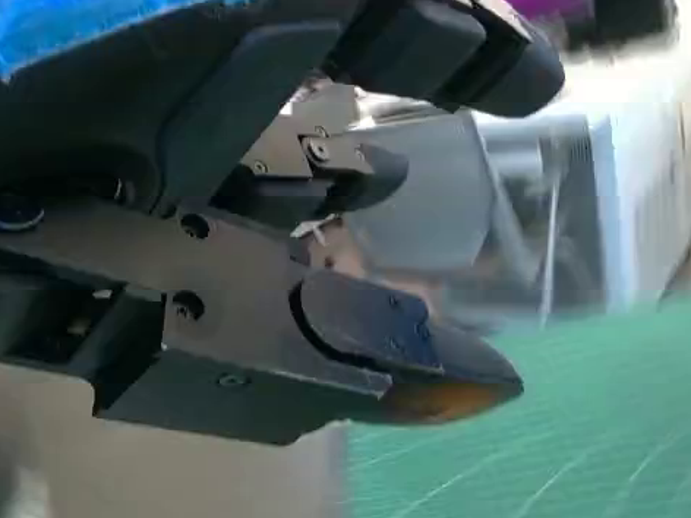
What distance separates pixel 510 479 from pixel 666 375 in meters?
0.136

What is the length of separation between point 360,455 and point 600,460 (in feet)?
0.479

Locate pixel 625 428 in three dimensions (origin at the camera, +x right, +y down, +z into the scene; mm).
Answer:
(167, 101, 349)

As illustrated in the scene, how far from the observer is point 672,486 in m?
0.302

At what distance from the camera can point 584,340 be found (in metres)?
0.444

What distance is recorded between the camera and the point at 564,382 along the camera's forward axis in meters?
0.403

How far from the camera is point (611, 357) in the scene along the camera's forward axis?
41.5 centimetres

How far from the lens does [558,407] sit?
0.381m

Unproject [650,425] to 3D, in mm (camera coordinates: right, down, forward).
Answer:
(180, 98, 346)

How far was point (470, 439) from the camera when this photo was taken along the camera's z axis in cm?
37.3

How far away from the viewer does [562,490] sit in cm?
31.7

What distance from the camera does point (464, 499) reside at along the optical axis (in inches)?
12.92

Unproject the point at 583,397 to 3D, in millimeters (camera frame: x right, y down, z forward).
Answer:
(156, 91, 384)

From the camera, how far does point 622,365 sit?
1.327ft
